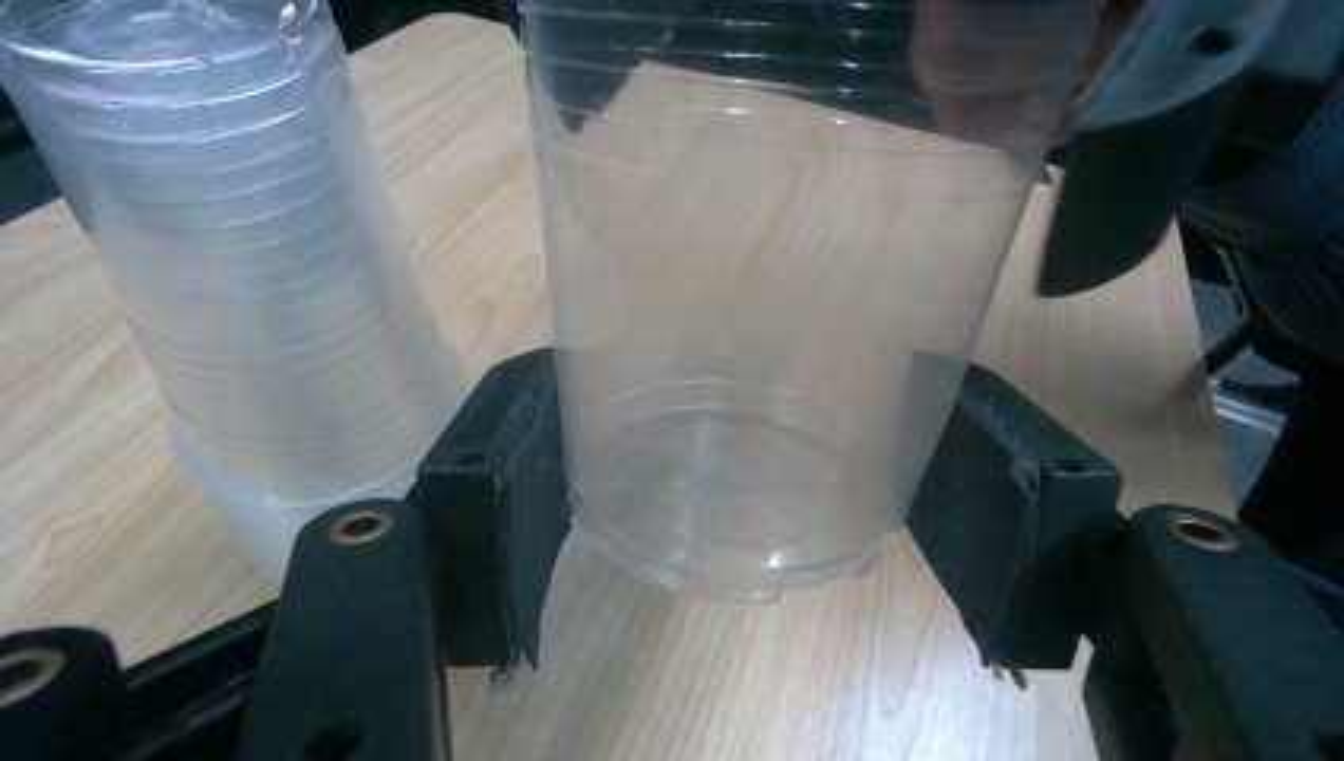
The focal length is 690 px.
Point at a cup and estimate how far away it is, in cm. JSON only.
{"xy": [185, 99], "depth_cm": 10.3}
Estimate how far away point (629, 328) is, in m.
0.08
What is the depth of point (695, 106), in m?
0.06
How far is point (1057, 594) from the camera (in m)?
0.08
